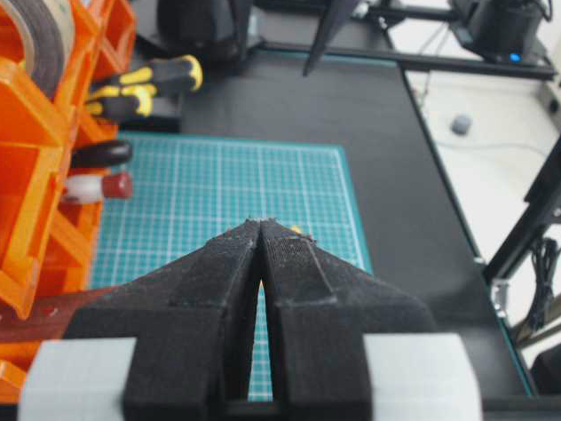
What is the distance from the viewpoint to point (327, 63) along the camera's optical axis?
2.861 feet

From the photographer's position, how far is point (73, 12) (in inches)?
13.08

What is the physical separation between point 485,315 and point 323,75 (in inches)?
17.03

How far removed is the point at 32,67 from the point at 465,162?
1967 mm

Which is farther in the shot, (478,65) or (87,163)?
(478,65)

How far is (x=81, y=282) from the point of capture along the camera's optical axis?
1.140ft

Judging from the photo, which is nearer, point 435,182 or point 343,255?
point 343,255

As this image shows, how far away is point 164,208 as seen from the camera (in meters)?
0.609

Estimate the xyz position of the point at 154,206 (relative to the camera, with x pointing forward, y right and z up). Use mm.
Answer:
(607, -136, 4)

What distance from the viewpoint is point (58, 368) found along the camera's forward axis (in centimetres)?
6.6

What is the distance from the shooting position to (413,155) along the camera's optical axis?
0.745 meters

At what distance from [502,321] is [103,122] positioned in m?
0.431

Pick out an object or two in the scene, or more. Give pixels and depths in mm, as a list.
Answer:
- rack (32, 174): 287 mm

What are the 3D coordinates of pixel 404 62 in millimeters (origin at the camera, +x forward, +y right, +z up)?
(897, 196, 234)

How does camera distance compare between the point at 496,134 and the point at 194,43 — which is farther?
the point at 496,134

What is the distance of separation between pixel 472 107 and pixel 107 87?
2.160m

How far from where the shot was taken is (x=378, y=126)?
0.779m

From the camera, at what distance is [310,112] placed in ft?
2.548
